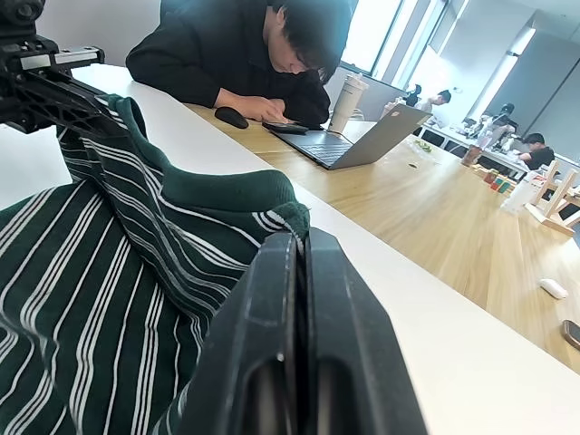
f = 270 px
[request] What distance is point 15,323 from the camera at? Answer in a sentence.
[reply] Judging by eye, point 15,323 is 18.6 cm from the camera.
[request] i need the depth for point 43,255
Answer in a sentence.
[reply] In this image, the depth of point 43,255 is roughly 21.0 cm.
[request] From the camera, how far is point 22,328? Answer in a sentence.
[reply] Point 22,328 is at a depth of 18.6 cm.
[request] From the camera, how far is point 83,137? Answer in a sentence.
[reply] Relative to the camera, point 83,137 sits at a depth of 21.6 cm.
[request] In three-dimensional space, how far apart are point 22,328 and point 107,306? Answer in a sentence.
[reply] The real-world distance between point 22,328 and point 107,306 is approximately 5.1 cm.
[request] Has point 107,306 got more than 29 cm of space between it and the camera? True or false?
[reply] false
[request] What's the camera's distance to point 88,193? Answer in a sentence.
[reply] From where the picture was taken, point 88,193 is about 24.9 cm away.
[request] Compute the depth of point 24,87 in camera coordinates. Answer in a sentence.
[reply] In camera coordinates, point 24,87 has a depth of 21.0 cm.
